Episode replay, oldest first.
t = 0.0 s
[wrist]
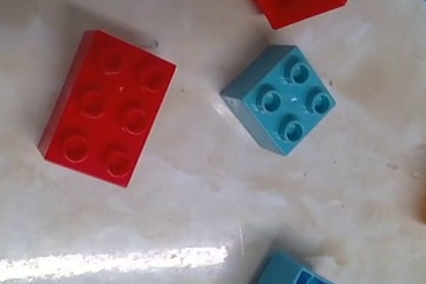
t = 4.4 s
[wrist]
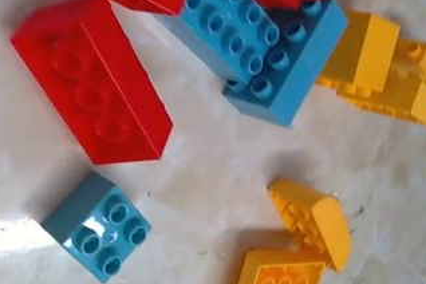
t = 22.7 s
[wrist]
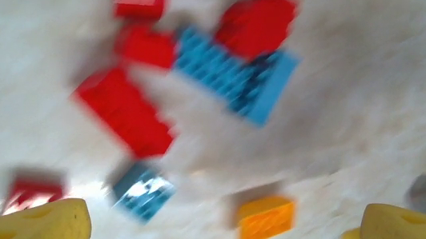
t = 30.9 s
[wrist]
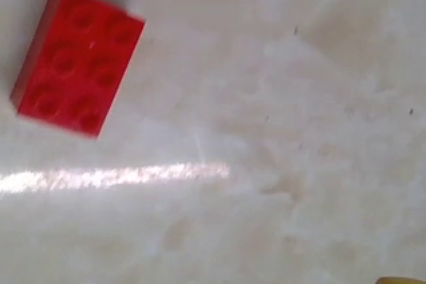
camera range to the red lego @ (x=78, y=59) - 18.4 cm
